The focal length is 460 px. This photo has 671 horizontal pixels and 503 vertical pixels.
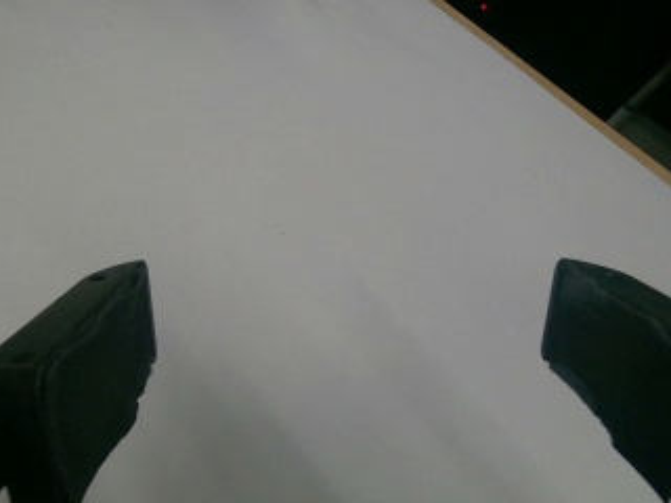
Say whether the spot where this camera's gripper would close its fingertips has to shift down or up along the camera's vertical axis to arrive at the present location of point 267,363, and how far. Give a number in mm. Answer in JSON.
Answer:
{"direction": "down", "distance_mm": 29}

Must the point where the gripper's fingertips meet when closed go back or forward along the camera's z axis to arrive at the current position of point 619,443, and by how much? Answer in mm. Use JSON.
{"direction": "back", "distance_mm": 37}

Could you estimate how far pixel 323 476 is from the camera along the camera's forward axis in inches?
5.06

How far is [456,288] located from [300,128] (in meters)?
0.108

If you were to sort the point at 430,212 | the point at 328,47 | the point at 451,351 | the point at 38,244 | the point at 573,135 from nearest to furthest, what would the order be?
the point at 38,244, the point at 451,351, the point at 430,212, the point at 328,47, the point at 573,135

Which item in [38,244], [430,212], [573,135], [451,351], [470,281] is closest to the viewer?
[38,244]

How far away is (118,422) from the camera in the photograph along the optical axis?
0.076 meters

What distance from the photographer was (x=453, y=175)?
0.838ft

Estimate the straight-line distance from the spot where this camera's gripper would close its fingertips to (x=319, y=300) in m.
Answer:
0.056

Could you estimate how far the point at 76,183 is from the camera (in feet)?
0.514

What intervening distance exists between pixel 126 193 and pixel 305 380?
0.093m

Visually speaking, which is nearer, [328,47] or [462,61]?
[328,47]

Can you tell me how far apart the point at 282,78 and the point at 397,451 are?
0.198 m

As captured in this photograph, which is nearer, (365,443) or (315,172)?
(365,443)

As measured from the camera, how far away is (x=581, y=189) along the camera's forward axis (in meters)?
0.303

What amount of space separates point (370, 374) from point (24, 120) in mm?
158

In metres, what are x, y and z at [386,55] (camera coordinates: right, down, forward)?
(0.036, -0.138, 0.323)

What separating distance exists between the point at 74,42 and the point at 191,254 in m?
0.129

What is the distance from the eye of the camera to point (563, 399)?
0.596ft

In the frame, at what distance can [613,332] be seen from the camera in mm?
77

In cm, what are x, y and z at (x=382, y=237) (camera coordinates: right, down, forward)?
(2.0, -0.6, 20.1)

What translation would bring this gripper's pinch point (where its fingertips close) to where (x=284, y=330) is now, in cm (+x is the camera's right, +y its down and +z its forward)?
(-2.0, 2.0, 4.0)

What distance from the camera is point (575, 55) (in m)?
1.533

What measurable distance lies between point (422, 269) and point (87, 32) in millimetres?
194

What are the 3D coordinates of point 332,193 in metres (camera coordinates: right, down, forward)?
(-0.002, -0.026, 0.206)

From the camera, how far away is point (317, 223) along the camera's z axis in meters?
0.191

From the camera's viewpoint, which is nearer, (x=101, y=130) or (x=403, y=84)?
(x=101, y=130)
